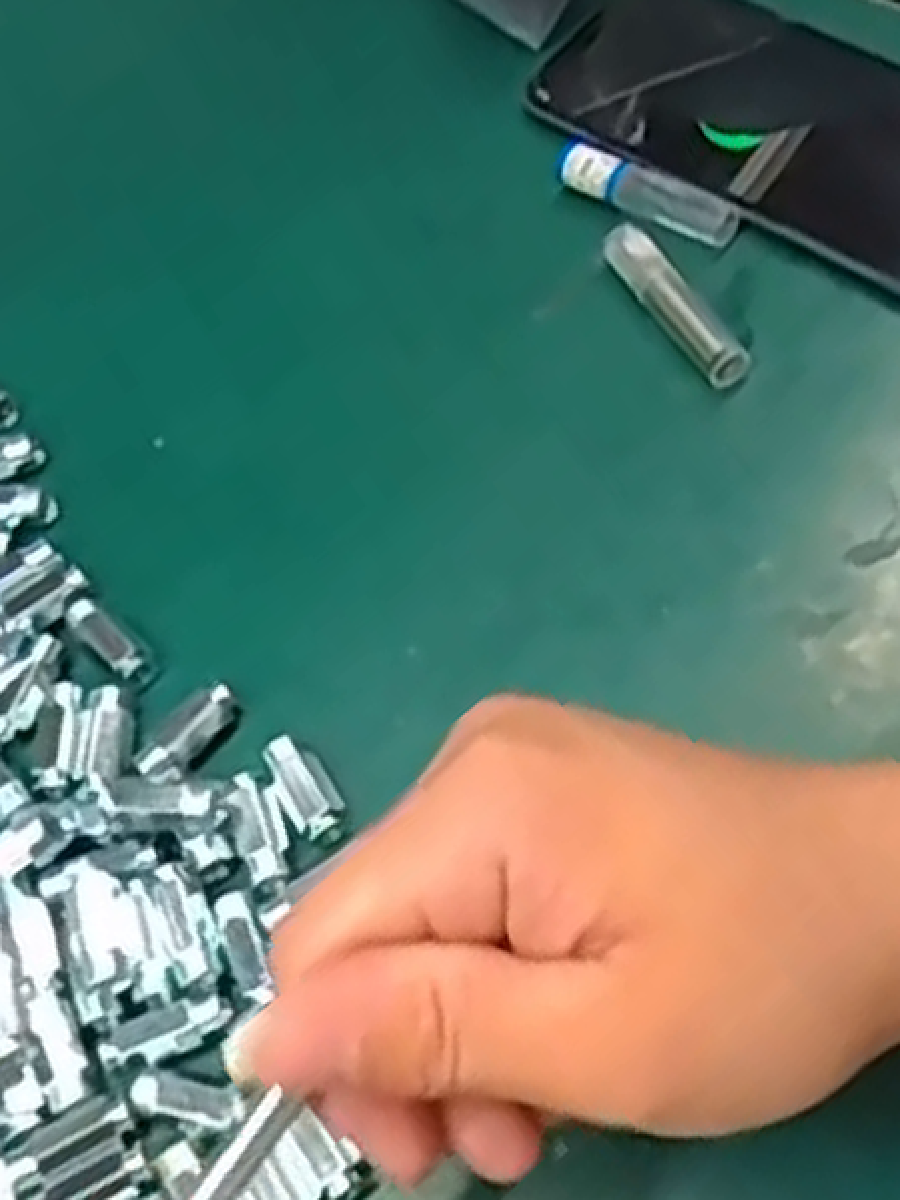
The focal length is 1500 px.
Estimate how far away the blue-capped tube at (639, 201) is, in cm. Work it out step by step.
Endpoints: (560, 159), (737, 233)
Real size ~ 5.6 cm
Apparent size = sqrt((737 - 560)**2 + (233 - 159)**2) = 192 px
Depth = focal length * real size / apparent size = 1500 * 5.6 / 192 = 43.8 cm
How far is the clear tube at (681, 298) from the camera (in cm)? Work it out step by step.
Endpoints: (611, 230), (740, 380)
Real size ~ 5.5 cm
Apparent size = sqrt((740 - 611)**2 + (380 - 230)**2) = 198 px
Depth = focal length * real size / apparent size = 1500 * 5.5 / 198 = 41.7 cm
